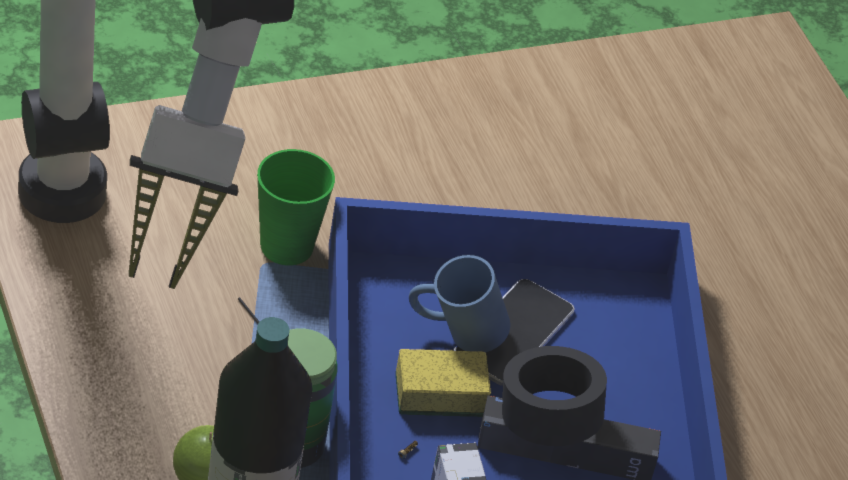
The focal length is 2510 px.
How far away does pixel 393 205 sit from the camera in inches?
109.60

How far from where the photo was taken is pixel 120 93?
3.97 metres

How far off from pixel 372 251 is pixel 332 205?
0.285 feet

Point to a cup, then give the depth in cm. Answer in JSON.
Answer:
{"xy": [292, 203], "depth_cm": 271.5}

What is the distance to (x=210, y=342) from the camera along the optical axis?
106.57 inches

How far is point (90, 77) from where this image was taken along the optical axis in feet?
8.86

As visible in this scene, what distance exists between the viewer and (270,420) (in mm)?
2336

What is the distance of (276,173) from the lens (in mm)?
2784

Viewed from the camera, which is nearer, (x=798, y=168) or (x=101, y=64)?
(x=798, y=168)

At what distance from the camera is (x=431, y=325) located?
2.76m

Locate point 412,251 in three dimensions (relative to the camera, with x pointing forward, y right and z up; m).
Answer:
(2.829, -0.013, -0.013)

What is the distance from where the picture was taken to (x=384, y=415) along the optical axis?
2663 mm

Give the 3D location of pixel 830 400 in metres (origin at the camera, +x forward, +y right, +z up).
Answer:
(2.768, 0.448, -0.177)

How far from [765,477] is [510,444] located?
279mm

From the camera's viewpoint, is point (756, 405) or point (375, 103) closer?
point (756, 405)

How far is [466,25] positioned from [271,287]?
1.50 m

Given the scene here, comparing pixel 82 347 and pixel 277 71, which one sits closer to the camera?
pixel 82 347

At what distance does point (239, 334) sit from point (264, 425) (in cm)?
39.0
